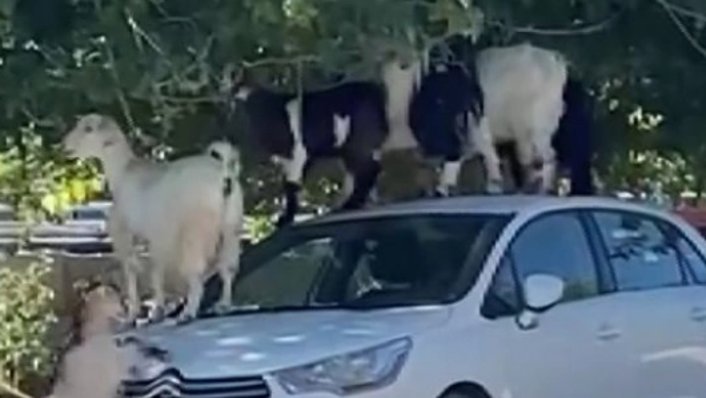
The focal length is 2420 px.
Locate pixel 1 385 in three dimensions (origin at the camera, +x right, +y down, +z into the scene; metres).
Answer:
(-2.51, 1.34, 17.36)

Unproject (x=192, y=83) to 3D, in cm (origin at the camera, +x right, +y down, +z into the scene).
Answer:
(-68, -49, 1032)

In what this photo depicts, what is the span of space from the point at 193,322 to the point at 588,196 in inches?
108

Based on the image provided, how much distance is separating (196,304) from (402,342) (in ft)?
4.32

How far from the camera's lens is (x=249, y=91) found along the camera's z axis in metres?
11.9

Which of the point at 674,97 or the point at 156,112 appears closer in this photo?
the point at 156,112

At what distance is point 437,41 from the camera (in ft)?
36.0

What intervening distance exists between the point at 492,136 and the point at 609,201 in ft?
2.77

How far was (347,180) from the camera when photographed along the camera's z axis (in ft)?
42.6

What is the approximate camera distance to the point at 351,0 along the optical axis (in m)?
9.39

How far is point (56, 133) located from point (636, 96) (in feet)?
14.5

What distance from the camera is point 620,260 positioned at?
1221 centimetres

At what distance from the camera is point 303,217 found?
1358 cm

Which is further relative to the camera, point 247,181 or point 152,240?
point 247,181

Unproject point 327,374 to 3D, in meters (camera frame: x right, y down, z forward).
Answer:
(-0.11, 0.75, 10.25)

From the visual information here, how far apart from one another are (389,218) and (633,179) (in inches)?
185

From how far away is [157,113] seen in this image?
11497mm

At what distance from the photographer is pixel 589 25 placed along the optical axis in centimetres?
1278

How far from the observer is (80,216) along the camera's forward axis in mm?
20294

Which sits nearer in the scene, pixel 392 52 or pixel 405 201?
pixel 392 52

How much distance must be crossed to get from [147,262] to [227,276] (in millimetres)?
398
